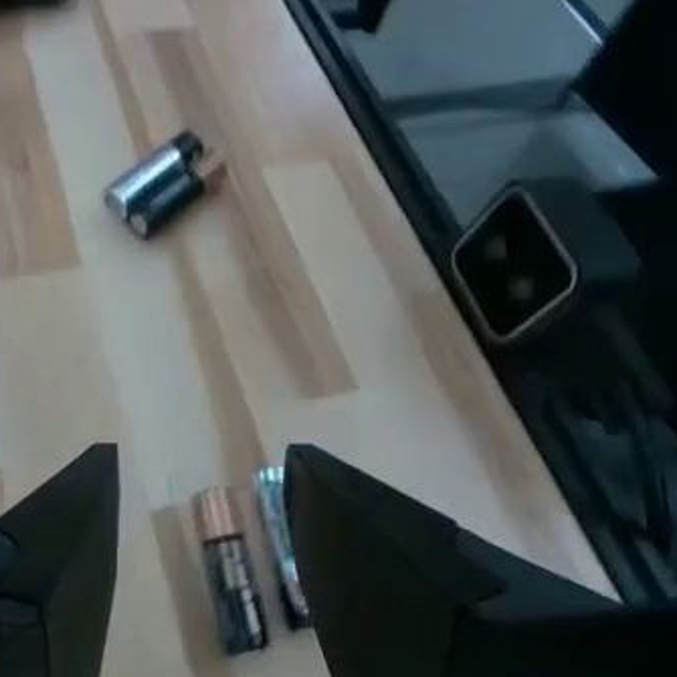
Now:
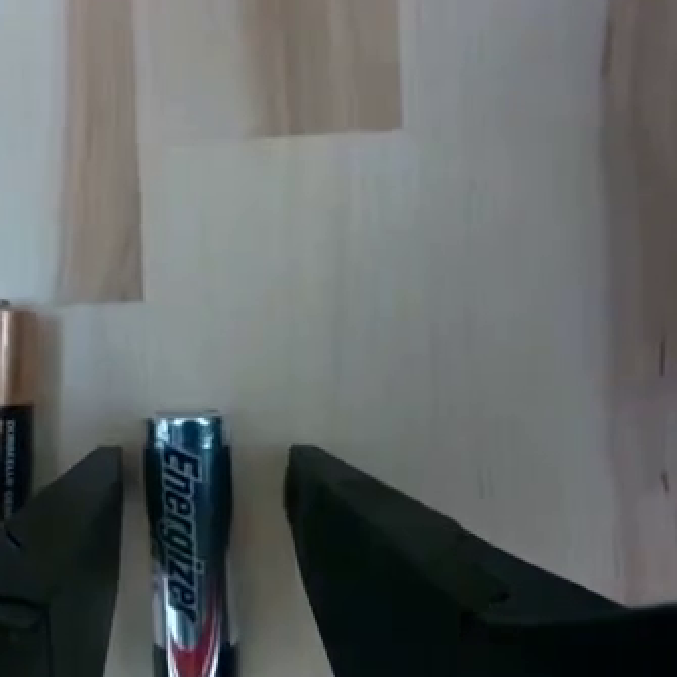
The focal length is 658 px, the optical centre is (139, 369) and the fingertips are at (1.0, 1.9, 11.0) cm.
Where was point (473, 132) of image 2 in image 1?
[390, 397]
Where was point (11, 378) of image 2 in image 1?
[231, 520]
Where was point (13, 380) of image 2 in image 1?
[232, 521]
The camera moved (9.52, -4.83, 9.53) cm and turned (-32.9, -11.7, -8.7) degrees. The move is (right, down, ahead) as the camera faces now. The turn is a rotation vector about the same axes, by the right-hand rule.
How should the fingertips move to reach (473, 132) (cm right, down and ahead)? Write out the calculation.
In image 1: (390, 397)
Lens distortion: small
Without the rotation = (390, 397) rotated by (32.9, 11.7, 8.7) degrees = (640, 25)
Disparity in x = 640 − 473 = 167 px
Pixels from centre = 640 − 139 = 501 px
Depth = (focal length × move right − pixels from centre × move ahead) / disparity = (658 × 9.52 − 501 × 9.53) / 167 = (6264.16 − 4774.53) / 167 = 1489.63 / 167 = 8.9 cm
Right of the camera = (x − centre x) × depth / focal length = (473 − 139) × 8.9 / 658 = 4.5 cm
Down from the camera = (y − centre y) × depth / focal length = (132 − 369) × 8.9 / 658 = -3.2 cm
From the fingertips = (right, down, depth) − fingertips = (4.5, -3.2, 8.9) − (1.0, 1.9, 11.0) = (3.5, -5.1, -2.1) cm
Between the fingers? no
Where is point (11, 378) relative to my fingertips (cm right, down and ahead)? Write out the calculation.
In image 1: (231, 520)
Lens distortion: small
Without the rotation = (231, 520) rotated by (32.9, 11.7, 8.7) degrees = (387, 153)
Disparity in x = 387 − 11 = 376 px
Pixels from centre = 387 − 139 = 248 px
Depth = (focal length × move right − pixels from centre × move ahead) / disparity = (658 × 9.52 − 248 × 9.53) / 376 = (6264.16 − 2363.44) / 376 = 3900.72 / 376 = 10.4 cm
Right of the camera = (x − centre x) × depth / focal length = (11 − 139) × 10.4 / 658 = -2.0 cm
Down from the camera = (y − centre y) × depth / focal length = (378 − 369) × 10.4 / 658 = 0.1 cm
From the fingertips = (right, down, depth) − fingertips = (-2.0, 0.1, 10.4) − (1.0, 1.9, 11.0) = (-3.0, -1.8, -0.6) cm
Between the fingers? no
